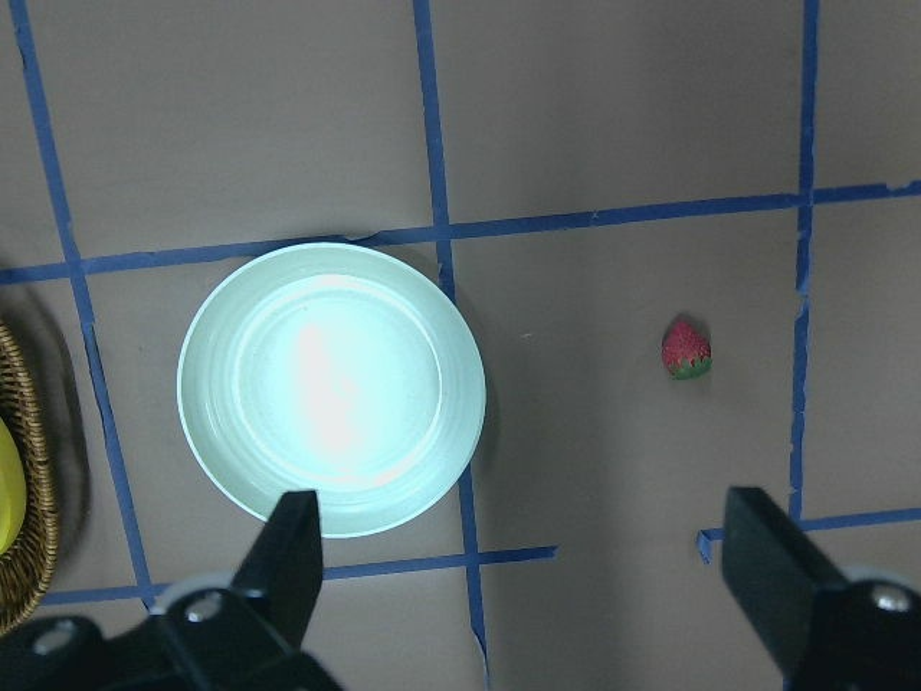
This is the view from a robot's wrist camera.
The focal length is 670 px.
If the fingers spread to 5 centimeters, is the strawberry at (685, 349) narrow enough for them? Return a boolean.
true
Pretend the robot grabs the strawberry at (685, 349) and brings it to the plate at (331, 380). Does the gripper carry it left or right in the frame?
left
